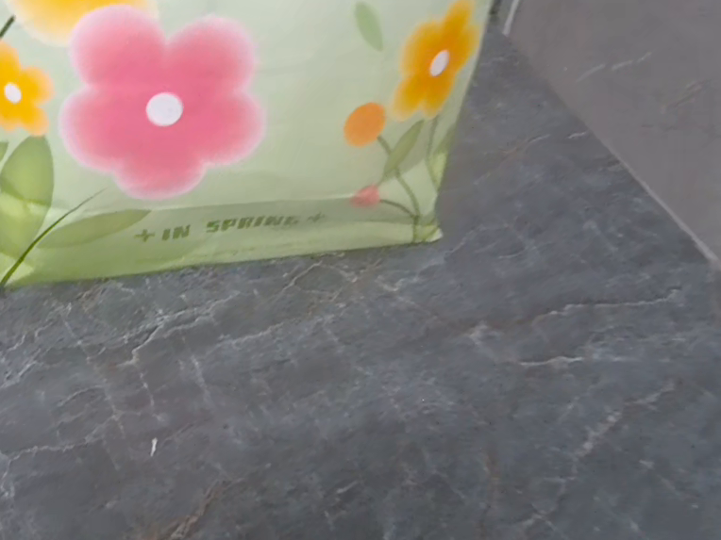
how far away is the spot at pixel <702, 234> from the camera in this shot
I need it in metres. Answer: 0.413
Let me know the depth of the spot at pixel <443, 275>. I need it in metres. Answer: 0.303
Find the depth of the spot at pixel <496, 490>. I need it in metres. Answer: 0.241
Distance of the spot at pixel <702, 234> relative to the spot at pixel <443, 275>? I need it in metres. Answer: 0.188
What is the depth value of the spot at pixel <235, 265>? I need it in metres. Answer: 0.286
